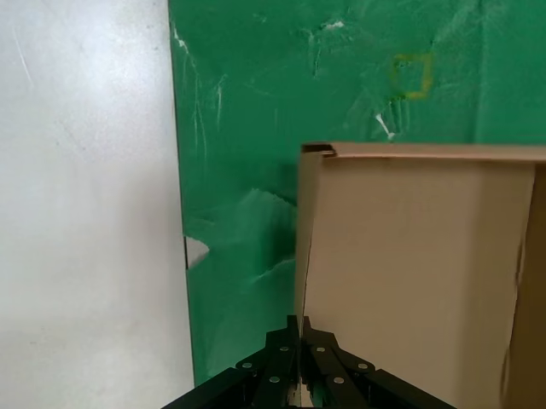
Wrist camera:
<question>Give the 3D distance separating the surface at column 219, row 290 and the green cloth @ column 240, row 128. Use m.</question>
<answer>0.126</answer>
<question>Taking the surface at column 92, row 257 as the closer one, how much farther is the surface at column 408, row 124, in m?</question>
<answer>0.056</answer>
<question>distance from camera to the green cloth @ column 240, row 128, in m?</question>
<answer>0.243</answer>
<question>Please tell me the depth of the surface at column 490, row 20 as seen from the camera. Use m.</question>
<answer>0.290</answer>
